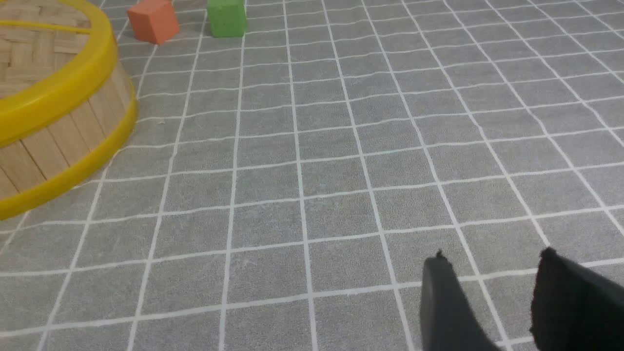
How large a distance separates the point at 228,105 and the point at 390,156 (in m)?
0.161

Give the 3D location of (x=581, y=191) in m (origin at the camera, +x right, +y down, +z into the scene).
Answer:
(0.174, 0.006, 0.297)

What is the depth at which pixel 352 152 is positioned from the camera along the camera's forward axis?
0.342m

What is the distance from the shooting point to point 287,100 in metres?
0.402

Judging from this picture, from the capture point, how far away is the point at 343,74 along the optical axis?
430mm

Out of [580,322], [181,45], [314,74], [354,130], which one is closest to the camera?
[580,322]

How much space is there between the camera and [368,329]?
0.768 feet

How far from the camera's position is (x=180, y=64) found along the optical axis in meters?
0.466

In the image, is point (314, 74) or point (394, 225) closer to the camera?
point (394, 225)

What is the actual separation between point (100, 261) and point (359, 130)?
8.29 inches

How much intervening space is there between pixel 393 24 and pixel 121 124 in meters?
0.312

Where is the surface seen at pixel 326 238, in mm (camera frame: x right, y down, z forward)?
(4, 35, 281)

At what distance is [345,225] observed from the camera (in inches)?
11.36

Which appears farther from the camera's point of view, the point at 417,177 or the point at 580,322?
the point at 417,177

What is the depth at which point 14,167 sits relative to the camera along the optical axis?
0.297 meters

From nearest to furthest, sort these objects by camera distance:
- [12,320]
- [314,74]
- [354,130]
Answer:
[12,320] < [354,130] < [314,74]

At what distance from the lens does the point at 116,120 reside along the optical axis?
35.8cm

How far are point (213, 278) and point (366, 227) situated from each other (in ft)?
0.329

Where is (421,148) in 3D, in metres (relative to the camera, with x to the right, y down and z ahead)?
(0.077, -0.027, 0.341)

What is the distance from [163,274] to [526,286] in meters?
0.210

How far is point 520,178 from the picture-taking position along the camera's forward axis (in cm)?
31.0

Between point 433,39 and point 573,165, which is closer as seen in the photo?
point 573,165
